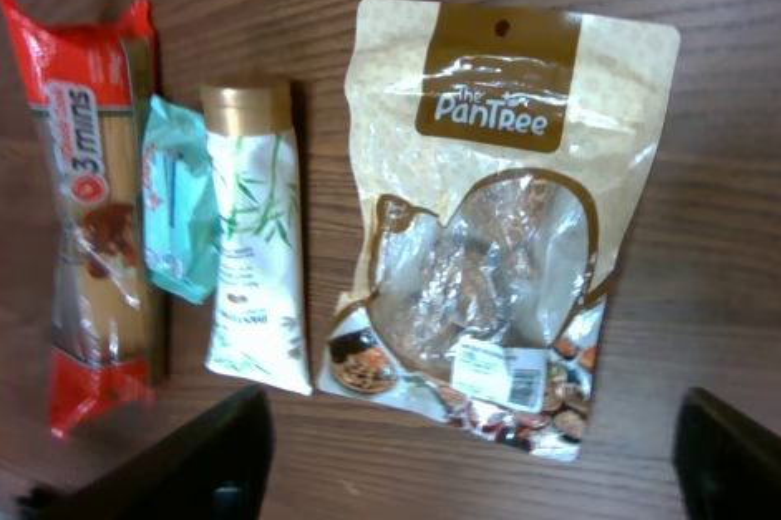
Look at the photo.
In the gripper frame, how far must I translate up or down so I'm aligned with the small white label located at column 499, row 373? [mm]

Down by 119 mm

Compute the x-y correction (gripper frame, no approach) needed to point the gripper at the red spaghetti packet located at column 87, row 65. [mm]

Left by 233 mm, then up by 23 mm

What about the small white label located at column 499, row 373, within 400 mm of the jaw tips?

Yep

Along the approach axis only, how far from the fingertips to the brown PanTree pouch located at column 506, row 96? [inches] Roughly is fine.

About 7 in

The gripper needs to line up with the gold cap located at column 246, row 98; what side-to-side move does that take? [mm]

Left by 121 mm

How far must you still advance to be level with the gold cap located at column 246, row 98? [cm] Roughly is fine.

About 21 cm

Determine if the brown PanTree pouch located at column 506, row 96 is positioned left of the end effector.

Nope

